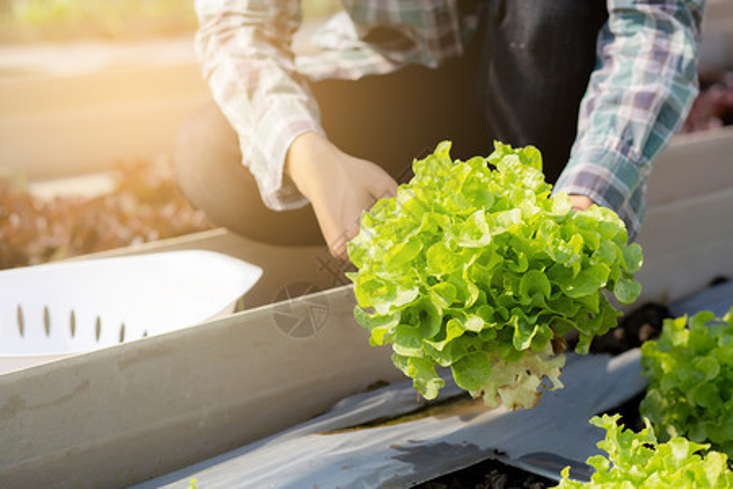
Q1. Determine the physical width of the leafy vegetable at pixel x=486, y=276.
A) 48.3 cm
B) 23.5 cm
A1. B) 23.5 cm

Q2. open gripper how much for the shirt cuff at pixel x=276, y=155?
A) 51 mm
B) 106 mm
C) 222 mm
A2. B) 106 mm

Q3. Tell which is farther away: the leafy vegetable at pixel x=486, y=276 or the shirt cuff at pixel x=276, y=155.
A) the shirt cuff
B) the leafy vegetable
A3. A) the shirt cuff

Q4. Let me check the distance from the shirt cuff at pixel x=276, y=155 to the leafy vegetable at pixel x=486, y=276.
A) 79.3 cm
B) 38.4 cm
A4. B) 38.4 cm

